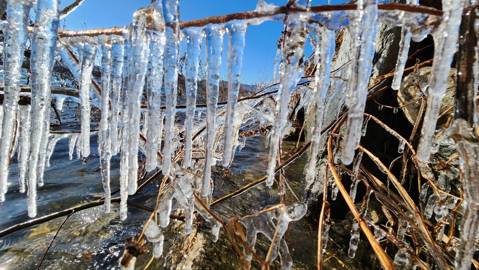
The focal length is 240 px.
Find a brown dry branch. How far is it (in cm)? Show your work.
Pixel: (254, 15)
Edges: (58, 33), (437, 9)
Apparent span = √((437 − 58)² + (33 − 9)²) = 380 px
Physical span ≈ 48.9 cm
Depth = focal length × physical span / apparent span = 240 × 48.9 / 380 = 30.9 cm
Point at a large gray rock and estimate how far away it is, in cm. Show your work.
Pixel: (340, 87)
Edges: (302, 198), (394, 1)
Apparent span = √((394 − 302)² + (198 − 1)²) = 217 px
Physical span ≈ 81.7 cm
Depth = focal length × physical span / apparent span = 240 × 81.7 / 217 = 90.4 cm
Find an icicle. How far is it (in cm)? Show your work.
Pixel: (136, 89)
Edges: (130, 193), (141, 9)
Apparent span = √((141 − 130)² + (193 − 9)²) = 184 px
Physical span ≈ 25.5 cm
Depth = focal length × physical span / apparent span = 240 × 25.5 / 184 = 33.3 cm
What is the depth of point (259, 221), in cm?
43.3
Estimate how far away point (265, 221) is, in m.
0.433
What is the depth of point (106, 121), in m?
0.418
